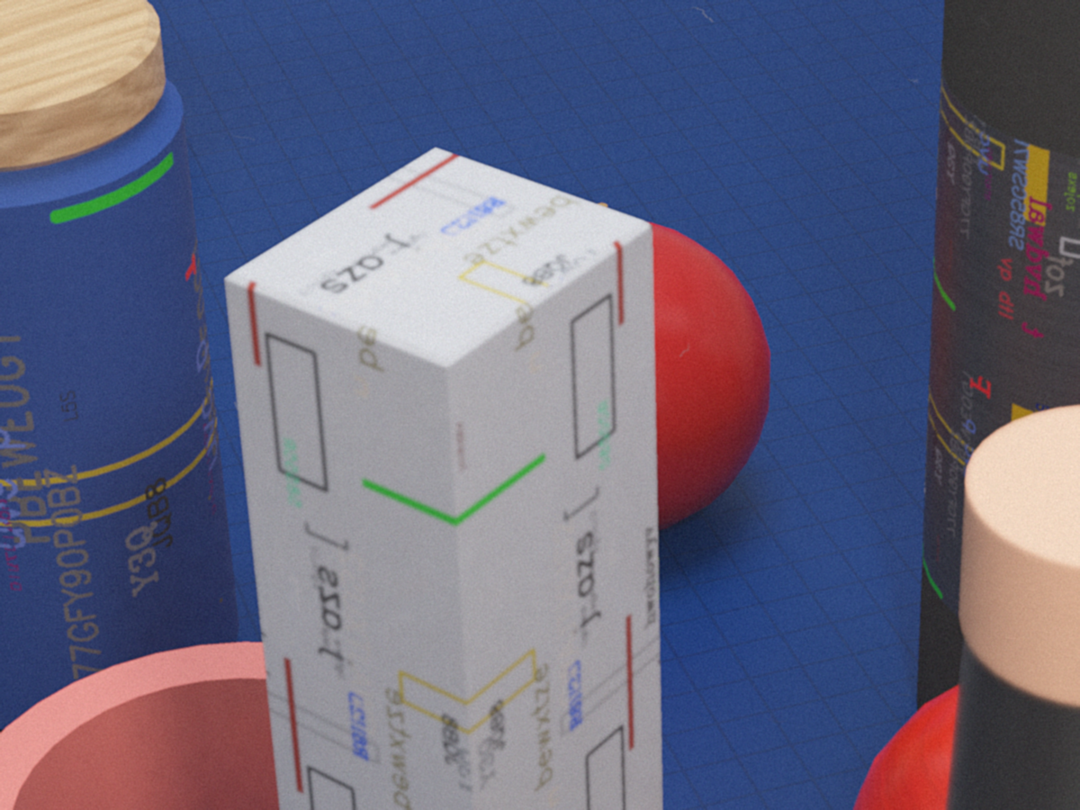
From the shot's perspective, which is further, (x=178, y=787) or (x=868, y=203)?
(x=868, y=203)

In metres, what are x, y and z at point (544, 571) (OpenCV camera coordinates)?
(0.001, 0.023, 0.424)

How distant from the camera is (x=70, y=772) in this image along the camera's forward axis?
1.922 ft

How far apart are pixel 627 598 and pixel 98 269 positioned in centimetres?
18.5

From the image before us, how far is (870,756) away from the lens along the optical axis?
0.643m

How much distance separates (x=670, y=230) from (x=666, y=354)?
4.2 centimetres

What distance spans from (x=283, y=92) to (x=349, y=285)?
1.654 ft

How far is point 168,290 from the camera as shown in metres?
0.610

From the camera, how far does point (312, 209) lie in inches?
33.21

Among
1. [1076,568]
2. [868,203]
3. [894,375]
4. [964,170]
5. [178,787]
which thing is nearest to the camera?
[1076,568]

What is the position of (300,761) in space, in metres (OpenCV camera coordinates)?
(-0.035, 0.051, 0.451)

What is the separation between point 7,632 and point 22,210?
9.9 cm

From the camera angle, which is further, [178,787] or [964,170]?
[178,787]

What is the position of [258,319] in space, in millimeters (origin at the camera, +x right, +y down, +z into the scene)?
(-37, -11, 409)

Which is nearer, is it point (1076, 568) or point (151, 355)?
point (1076, 568)

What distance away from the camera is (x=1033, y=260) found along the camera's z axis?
0.559 m

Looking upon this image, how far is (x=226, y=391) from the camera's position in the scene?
76.9 centimetres

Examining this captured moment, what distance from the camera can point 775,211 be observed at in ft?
2.735

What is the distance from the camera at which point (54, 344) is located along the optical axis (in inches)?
23.53

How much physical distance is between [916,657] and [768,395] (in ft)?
0.227

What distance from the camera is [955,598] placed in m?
0.614

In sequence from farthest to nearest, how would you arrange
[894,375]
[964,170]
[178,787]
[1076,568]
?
1. [894,375]
2. [178,787]
3. [964,170]
4. [1076,568]

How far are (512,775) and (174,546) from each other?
0.706 ft
